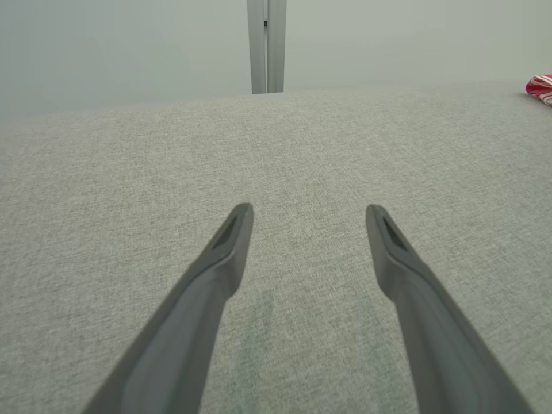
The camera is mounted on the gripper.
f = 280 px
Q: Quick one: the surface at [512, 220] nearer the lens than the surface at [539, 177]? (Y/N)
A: Y
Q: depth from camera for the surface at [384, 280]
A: 0.08 m
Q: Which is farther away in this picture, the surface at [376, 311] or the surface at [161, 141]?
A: The surface at [161, 141]
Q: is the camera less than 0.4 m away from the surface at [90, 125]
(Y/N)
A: Y
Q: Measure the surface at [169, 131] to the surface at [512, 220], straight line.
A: 0.28 m
